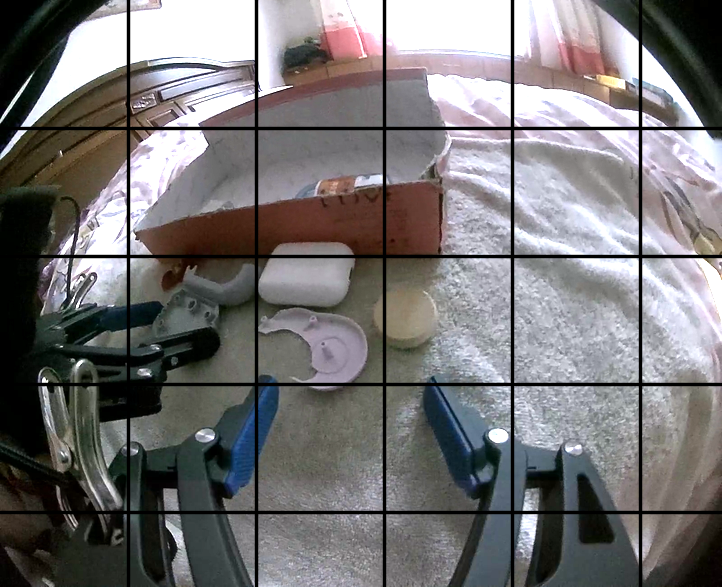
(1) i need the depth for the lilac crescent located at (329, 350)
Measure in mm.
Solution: 140
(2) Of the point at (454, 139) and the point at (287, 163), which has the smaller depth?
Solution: point at (454, 139)
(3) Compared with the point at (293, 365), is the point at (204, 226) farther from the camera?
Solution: yes
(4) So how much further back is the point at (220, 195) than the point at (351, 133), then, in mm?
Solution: 38
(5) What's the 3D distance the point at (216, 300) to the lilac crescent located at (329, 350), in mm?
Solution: 89
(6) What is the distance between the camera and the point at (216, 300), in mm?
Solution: 171
